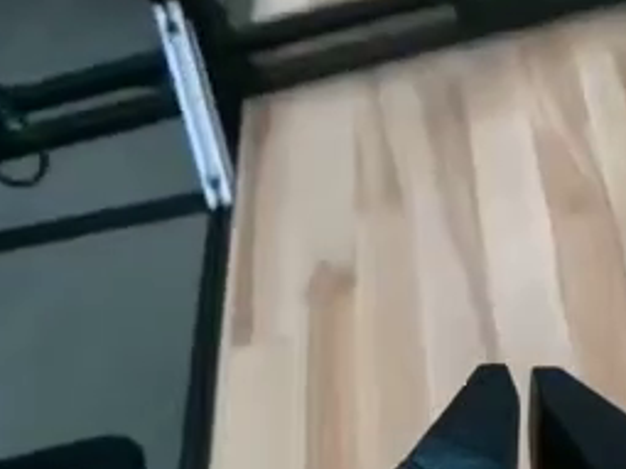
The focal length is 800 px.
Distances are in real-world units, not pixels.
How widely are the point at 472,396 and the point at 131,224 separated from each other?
1.88 meters

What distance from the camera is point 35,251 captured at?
1990 millimetres

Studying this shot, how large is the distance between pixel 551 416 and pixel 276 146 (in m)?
0.57

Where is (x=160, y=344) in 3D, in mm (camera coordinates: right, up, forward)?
(-294, -221, 1659)

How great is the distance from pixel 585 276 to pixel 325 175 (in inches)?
8.61

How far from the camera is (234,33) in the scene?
0.65 m

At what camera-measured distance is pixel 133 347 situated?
169.1cm

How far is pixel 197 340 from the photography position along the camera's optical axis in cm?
56.4

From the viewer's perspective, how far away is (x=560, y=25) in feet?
1.99

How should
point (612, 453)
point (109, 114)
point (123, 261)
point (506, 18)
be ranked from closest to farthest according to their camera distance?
point (612, 453) → point (506, 18) → point (109, 114) → point (123, 261)

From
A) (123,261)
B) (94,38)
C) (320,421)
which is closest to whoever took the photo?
(320,421)

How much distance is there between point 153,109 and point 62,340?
117.7 centimetres

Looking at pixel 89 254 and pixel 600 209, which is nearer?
pixel 600 209

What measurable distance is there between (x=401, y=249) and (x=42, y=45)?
2.11m

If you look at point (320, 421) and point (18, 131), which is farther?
point (18, 131)

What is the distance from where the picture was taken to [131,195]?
197.8cm

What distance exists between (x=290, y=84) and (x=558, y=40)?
0.734ft

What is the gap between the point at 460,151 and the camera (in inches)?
22.59

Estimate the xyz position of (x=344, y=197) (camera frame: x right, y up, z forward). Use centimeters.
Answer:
(2.5, 2.7, 59.1)

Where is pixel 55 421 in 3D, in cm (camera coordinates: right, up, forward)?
(-49.4, -36.7, 165.7)

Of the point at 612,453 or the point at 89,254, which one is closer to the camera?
the point at 612,453

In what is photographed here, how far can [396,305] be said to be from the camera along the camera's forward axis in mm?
518

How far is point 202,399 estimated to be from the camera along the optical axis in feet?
1.76
